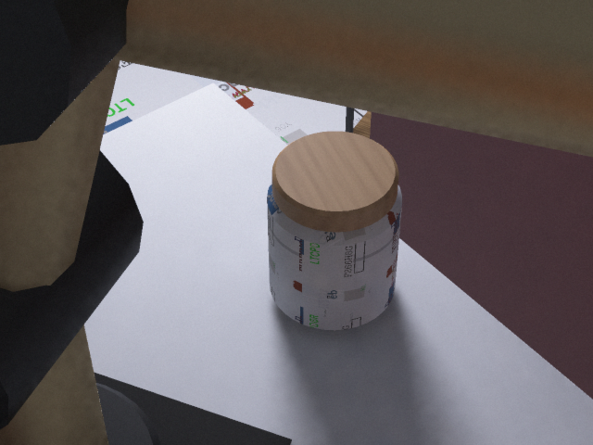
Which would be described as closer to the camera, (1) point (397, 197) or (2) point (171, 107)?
(1) point (397, 197)

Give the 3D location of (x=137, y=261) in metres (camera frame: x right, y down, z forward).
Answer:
(-0.096, 0.024, 0.691)

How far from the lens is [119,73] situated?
187.3 cm

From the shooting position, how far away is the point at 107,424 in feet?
1.848

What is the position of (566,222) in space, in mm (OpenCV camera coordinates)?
(196, 0, 834)

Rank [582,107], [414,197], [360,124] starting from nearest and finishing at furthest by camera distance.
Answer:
[582,107], [414,197], [360,124]

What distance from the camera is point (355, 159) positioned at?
2.015 ft

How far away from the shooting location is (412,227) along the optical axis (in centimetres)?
100.7

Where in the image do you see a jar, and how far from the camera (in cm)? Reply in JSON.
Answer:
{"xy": [334, 230], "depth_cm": 59.3}

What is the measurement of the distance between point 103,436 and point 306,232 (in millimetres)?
152

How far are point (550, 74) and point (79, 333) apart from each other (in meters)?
0.245

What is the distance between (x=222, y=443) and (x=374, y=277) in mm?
121

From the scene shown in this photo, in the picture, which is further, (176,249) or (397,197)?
(176,249)

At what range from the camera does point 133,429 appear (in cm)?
56.1

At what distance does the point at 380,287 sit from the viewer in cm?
63.6

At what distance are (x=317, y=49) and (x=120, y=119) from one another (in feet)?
5.000

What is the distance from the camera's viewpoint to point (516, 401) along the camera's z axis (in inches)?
24.28

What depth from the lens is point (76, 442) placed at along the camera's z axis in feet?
1.623
